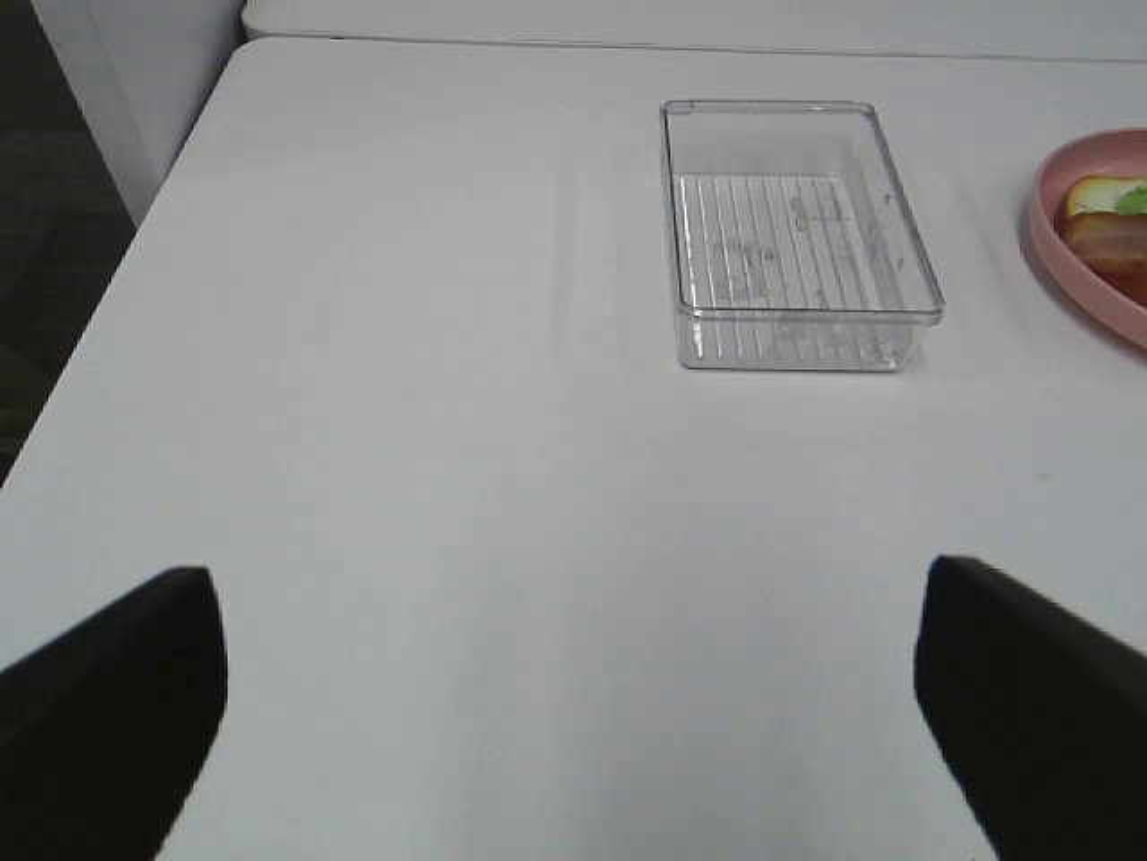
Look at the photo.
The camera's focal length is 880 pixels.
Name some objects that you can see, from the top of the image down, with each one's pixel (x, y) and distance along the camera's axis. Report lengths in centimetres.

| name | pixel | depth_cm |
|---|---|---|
| pink bowl | [1122, 153] | 57.9 |
| sandwich | [1104, 217] | 52.0 |
| wire dish rack | [796, 243] | 54.8 |

